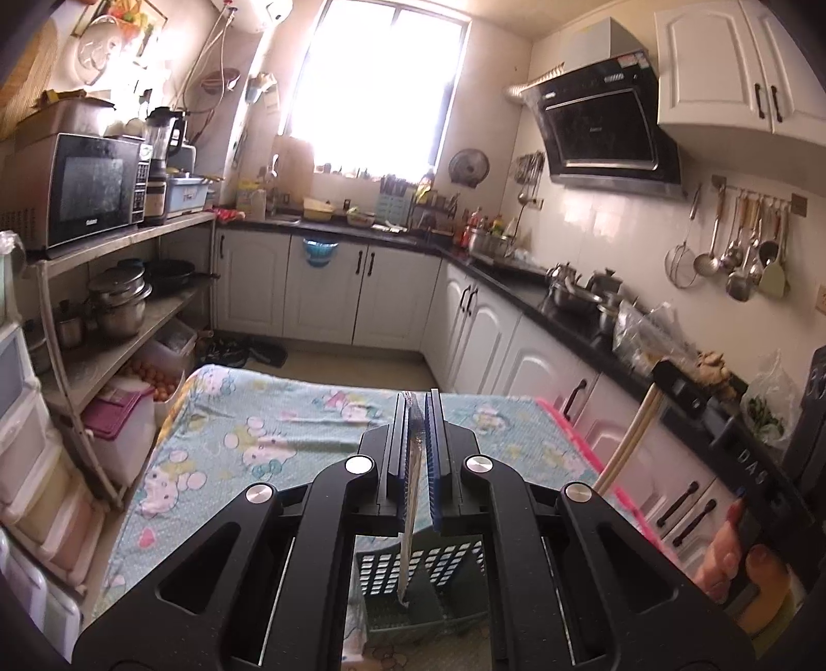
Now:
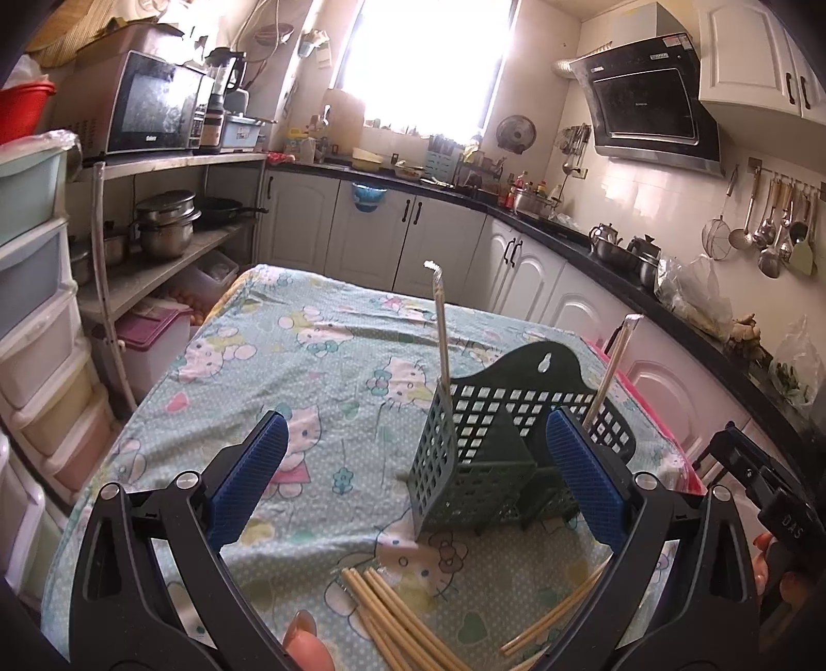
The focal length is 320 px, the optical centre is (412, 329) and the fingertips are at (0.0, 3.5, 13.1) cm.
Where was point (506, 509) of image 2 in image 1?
[441, 629]
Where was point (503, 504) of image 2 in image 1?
[435, 628]
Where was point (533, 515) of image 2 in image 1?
[468, 628]
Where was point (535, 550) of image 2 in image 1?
[471, 654]
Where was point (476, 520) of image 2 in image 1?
[411, 639]
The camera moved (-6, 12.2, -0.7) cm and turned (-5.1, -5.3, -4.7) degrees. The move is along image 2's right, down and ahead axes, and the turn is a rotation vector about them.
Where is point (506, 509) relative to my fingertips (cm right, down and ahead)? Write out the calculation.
Same point in image 1: (441, 629)
Lens distortion: too large to triangulate
Depth ≈ 22.5 cm
Right of the camera ≈ 7.8 cm
Down from the camera ≈ 14.9 cm
Offset = (right, down, depth) − fingertips = (7.8, 14.9, 22.5) − (0.0, 3.5, 13.1) = (7.8, 11.4, 9.4) cm
Between the fingers? no
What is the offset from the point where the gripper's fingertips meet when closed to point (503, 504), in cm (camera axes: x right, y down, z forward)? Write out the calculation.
Same point in image 1: (435, 628)
Lens distortion: too large to triangulate
Depth ≈ 21.7 cm
Right of the camera ≈ 7.1 cm
Down from the camera ≈ 13.8 cm
Offset = (right, down, depth) − fingertips = (7.1, 13.8, 21.7) − (0.0, 3.5, 13.1) = (7.1, 10.3, 8.6) cm
Between the fingers? no
